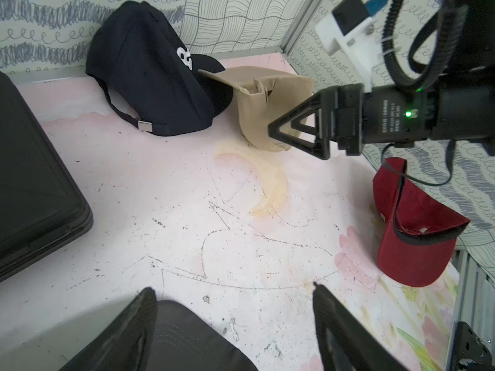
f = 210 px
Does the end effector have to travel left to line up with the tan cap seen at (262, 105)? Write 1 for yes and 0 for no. 0
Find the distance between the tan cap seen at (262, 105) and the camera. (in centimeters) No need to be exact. 29
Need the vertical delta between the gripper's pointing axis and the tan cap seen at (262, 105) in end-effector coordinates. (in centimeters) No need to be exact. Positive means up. +4
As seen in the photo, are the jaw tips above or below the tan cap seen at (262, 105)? below
